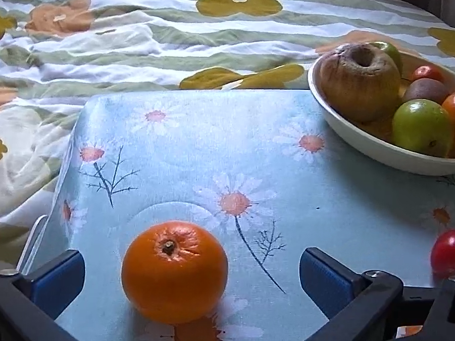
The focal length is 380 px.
the orange at (x=174, y=271) range from camera ... 18.0 cm.
estimated width of the orange at (x=174, y=271) ... 5.6 cm.
camera depth of the flowered quilt at (x=47, y=60) ... 90.8 cm.
